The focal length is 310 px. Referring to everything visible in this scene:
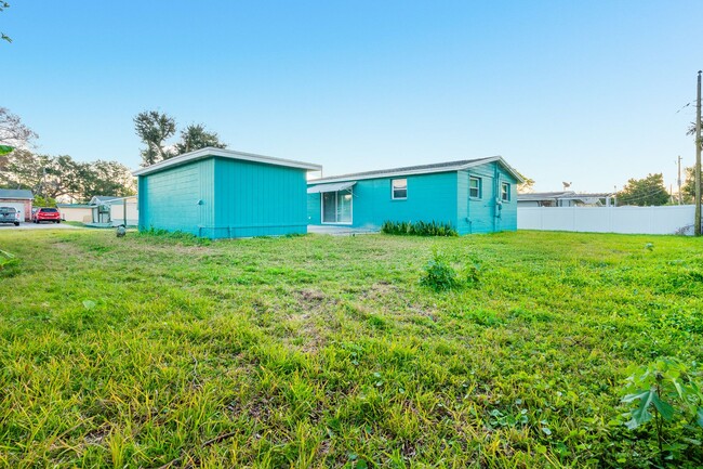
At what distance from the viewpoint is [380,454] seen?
1314mm

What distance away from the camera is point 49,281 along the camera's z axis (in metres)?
3.93

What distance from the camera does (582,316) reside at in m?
2.86

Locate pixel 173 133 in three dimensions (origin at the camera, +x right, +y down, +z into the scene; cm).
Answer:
(-1836, -1038, 3238)

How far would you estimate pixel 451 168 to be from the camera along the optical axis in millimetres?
12031

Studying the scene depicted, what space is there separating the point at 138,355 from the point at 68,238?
36.5 feet

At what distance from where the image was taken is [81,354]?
2.00m

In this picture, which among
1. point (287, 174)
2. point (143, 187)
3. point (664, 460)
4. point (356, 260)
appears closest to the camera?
point (664, 460)

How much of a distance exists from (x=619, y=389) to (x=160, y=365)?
2552 mm

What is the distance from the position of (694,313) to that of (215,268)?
18.8ft

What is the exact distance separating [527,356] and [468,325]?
57 cm

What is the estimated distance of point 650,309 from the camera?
3.06 meters

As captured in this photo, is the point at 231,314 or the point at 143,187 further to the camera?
the point at 143,187

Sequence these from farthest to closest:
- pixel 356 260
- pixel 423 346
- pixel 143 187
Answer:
pixel 143 187 > pixel 356 260 > pixel 423 346

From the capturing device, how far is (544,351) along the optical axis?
2.19m

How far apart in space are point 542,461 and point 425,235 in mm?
10881

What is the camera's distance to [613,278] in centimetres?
433

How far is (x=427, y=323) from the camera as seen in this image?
2.71 m

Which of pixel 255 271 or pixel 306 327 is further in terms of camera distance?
pixel 255 271

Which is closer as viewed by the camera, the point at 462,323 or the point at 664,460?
the point at 664,460

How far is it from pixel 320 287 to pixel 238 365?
1948mm

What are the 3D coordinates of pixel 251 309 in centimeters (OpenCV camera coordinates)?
(-95, 71, 298)

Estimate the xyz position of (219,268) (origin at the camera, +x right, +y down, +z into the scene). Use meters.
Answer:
(-2.13, 0.54, 5.05)
